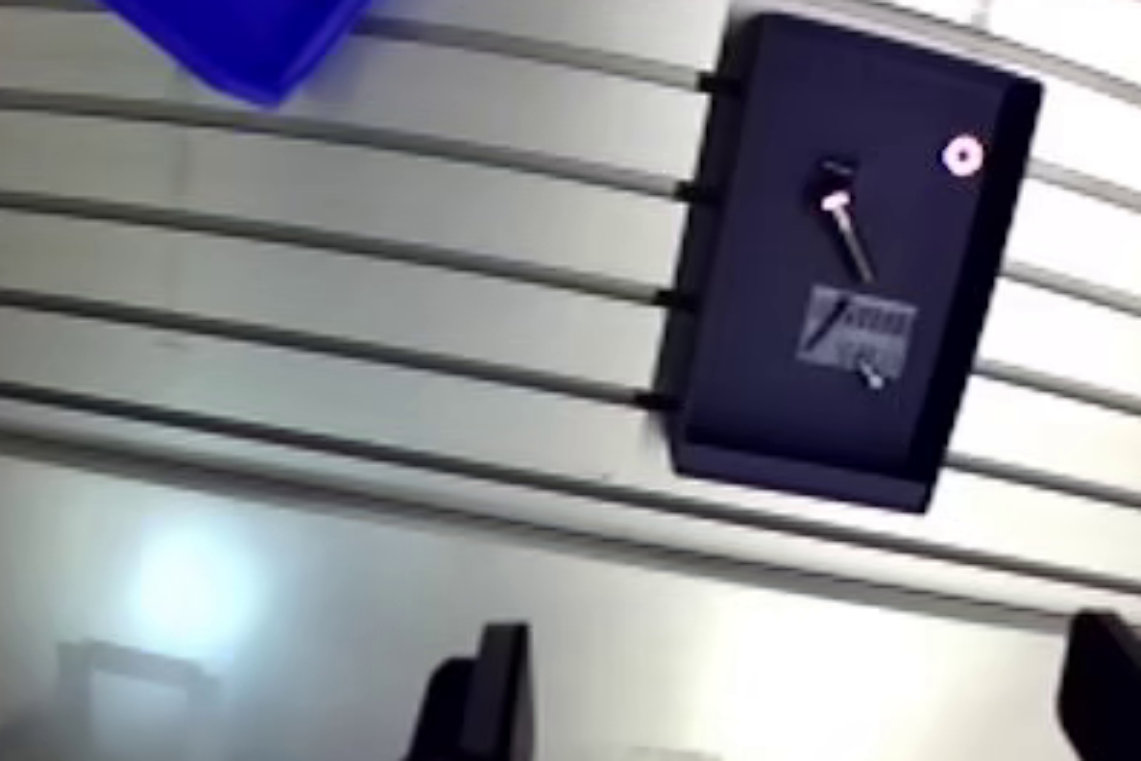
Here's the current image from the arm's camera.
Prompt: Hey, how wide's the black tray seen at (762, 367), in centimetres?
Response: 14.2 centimetres

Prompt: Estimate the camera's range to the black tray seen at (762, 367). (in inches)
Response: 19.8 inches

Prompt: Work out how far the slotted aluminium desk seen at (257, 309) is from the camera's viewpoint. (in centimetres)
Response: 49.4 centimetres

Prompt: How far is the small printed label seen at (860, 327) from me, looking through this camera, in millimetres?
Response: 493 millimetres

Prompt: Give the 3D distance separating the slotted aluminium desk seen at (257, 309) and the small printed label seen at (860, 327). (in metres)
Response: 0.279 metres

